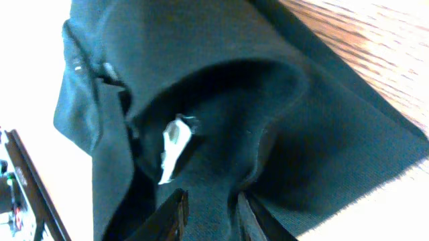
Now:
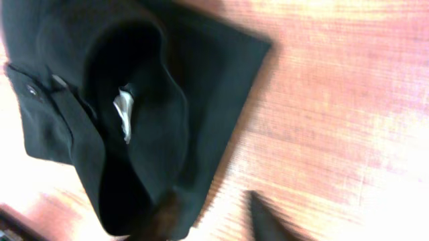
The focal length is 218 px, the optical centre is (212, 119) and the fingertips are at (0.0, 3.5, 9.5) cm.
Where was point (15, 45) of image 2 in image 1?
[80, 5]
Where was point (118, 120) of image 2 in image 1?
[160, 146]
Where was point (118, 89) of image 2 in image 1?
[176, 115]
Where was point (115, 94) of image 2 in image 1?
[170, 118]
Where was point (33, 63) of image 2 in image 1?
[90, 36]
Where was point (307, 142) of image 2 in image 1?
out of view
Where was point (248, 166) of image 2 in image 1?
out of view
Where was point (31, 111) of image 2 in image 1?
[72, 83]
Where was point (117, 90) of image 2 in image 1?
[174, 115]
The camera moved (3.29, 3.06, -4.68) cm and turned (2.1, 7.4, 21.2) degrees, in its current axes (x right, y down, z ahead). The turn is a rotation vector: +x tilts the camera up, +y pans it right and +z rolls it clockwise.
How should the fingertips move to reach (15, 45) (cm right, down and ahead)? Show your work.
In image 1: (80, 5)
Lens distortion: small
With the camera's turn undone = (80, 5) rotated by (-2.1, -7.4, -21.2) degrees = (6, 69)
Disparity in y = 69 − 45 = 24 px
Pixels from centre = 69 − 119 = -50 px
Depth = (focal length × move down − pixels from centre × move ahead) ÷ disparity = (218 × 3.06 − (-50) × (-4.68)) ÷ 24 = (667.08 − 234) ÷ 24 = 433.08 ÷ 24 = 18.0 cm
Right of the camera ≈ -16.4 cm
Down from the camera ≈ -6.2 cm
From the fingertips = (right, down, depth) − fingertips = (-16.4, -6.2, 18.0) − (0.0, 3.5, 9.5) = (-16.4, -9.7, 8.5) cm
Between the fingers? no
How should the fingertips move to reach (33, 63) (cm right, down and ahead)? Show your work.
In image 1: (90, 36)
Lens distortion: small
With the camera's turn undone = (90, 36) rotated by (-2.1, -7.4, -21.2) degrees = (29, 97)
Disparity in y = 97 − 63 = 34 px
Pixels from centre = 97 − 119 = -22 px
Depth = (focal length × move down − pixels from centre × move ahead) ÷ disparity = (218 × 3.06 − (-22) × (-4.68)) ÷ 34 = (667.08 − 102.96) ÷ 34 = 564.12 ÷ 34 = 16.6 cm
Right of the camera ≈ -13.8 cm
Down from the camera ≈ -4.4 cm
From the fingertips = (right, down, depth) − fingertips = (-13.8, -4.4, 16.6) − (0.0, 3.5, 9.5) = (-13.8, -7.9, 7.1) cm
Between the fingers? no
